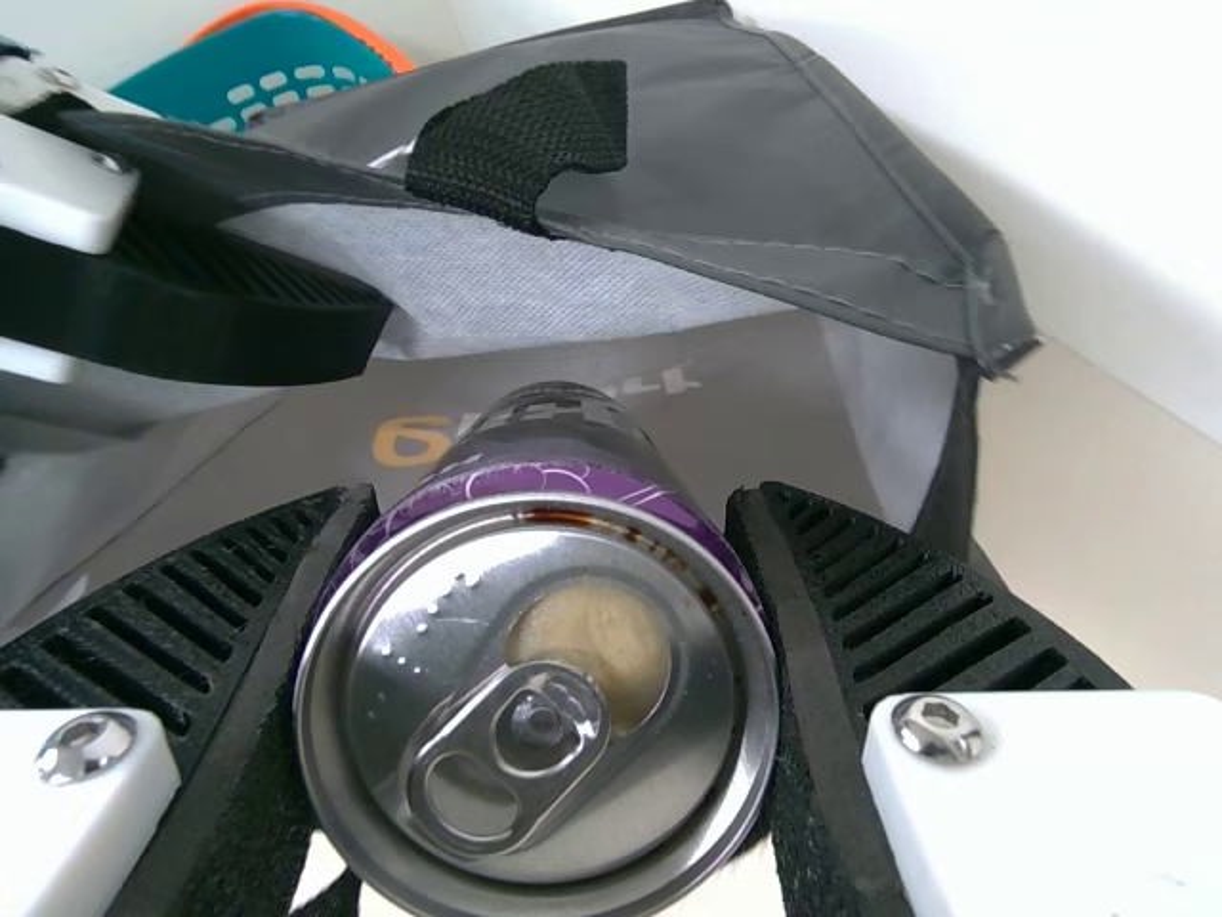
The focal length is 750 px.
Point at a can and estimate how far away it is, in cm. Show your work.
Pixel: (537, 707)
Edges: (332, 838), (727, 546)
Apparent size = sqrt((727 - 332)^2 + (838 - 546)^2) = 491 px
Real size ≈ 5.5 cm
Distance = focal length * real size / apparent size = 750 * 5.5 / 491 = 8.4 cm
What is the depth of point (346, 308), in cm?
18.0
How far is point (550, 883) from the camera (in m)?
0.086
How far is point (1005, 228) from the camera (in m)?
0.377
